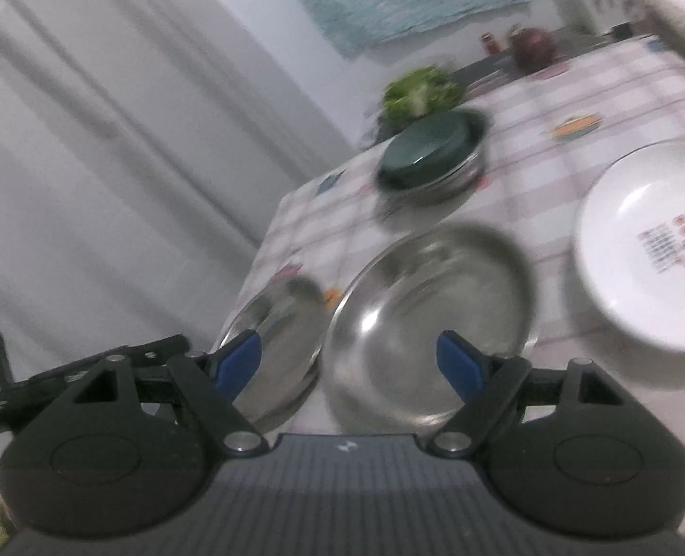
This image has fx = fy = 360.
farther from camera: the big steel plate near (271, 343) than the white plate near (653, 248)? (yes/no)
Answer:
yes
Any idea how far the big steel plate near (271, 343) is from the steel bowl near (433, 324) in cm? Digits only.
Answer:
22.9
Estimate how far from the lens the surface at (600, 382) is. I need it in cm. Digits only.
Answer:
7.2
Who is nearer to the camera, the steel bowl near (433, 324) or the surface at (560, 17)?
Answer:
steel bowl near (433, 324)
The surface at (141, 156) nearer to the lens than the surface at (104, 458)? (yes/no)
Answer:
no
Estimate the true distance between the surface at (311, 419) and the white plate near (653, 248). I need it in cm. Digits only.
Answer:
33.0
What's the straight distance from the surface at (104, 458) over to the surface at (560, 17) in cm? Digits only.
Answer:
228.7
